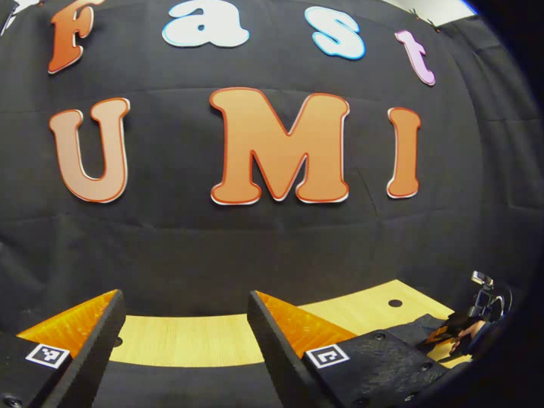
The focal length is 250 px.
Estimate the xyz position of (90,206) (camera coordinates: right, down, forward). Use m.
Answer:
(-0.480, 0.013, 0.520)

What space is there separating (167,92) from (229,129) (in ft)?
0.620

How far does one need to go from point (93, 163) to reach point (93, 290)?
450mm

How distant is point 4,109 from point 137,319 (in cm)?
88.8

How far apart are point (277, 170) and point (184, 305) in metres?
0.510

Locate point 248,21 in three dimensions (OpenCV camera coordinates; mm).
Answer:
(-5, -560, 496)

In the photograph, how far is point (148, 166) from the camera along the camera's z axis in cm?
52.8

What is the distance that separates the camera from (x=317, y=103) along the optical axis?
566 millimetres

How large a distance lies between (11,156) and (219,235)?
2.238 ft

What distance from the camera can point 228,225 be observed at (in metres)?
0.595

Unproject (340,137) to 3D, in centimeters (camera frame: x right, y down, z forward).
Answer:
(18.6, -18.4, 58.9)

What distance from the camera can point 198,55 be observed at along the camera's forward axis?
19.44 inches

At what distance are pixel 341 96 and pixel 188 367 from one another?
853 mm

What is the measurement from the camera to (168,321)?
0.617 metres

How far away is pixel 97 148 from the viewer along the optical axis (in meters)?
0.496

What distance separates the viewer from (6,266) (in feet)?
1.330

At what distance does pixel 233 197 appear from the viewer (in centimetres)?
57.9

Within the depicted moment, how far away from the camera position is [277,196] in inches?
23.45
